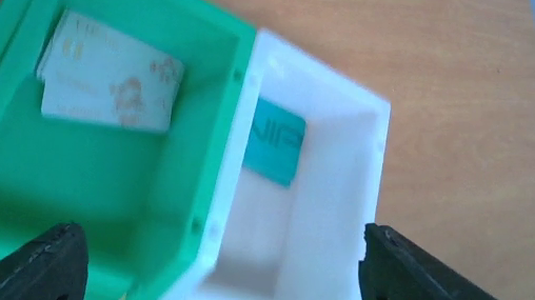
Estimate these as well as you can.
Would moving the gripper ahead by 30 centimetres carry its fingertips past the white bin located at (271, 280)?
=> Yes.
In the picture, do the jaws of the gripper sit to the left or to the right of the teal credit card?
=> Left.
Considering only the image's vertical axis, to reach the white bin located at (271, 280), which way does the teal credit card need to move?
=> Down.
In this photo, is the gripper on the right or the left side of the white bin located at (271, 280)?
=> Left.
